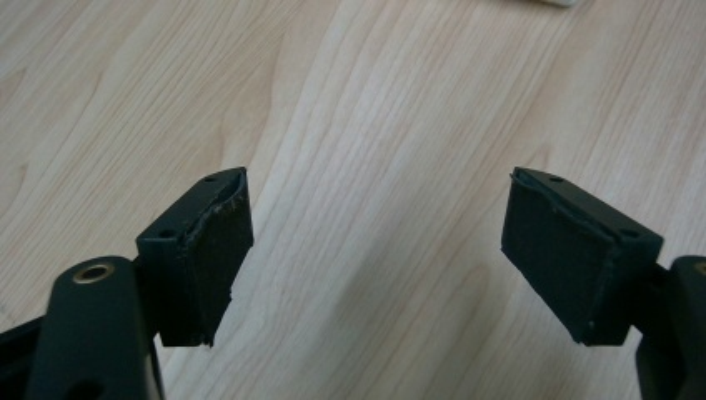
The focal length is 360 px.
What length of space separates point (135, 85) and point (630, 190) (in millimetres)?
233

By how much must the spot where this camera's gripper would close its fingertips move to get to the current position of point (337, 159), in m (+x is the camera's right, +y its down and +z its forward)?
(-0.011, -0.012, 0.043)

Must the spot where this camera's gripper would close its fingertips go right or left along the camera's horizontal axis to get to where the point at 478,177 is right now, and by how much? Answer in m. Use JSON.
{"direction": "right", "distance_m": 0.042}

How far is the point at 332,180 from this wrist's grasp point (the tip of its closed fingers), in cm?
4.2

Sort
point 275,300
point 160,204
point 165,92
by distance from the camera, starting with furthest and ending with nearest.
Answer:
point 165,92, point 160,204, point 275,300

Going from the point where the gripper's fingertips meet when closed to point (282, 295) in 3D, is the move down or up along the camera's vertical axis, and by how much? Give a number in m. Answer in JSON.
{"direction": "down", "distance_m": 0.040}

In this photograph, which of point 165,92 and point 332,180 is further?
point 165,92

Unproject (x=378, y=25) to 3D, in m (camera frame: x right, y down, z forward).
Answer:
(0.012, -0.083, 0.171)

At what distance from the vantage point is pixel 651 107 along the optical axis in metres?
0.128

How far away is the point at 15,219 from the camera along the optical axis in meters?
0.181

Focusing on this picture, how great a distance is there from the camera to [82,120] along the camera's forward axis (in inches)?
7.71

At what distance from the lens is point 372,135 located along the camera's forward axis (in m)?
0.150

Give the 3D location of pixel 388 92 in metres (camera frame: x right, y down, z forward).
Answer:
(0.015, -0.047, 0.156)

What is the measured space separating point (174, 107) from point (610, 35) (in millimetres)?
198

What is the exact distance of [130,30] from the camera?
21.5 cm

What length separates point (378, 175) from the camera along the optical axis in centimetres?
14.3

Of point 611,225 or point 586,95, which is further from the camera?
point 586,95

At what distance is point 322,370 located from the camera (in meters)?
0.122

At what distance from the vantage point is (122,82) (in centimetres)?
19.9

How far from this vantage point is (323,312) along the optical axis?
129 mm

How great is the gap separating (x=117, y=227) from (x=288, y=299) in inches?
3.64

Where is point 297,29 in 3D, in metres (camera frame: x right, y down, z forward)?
(-0.028, -0.087, 0.183)

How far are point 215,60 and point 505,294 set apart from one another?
6.89 inches

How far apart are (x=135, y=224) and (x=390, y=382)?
12.9 centimetres

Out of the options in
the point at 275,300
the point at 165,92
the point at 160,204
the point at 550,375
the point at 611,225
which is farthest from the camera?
the point at 165,92

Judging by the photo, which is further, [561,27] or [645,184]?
[561,27]

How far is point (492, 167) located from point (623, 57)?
67mm
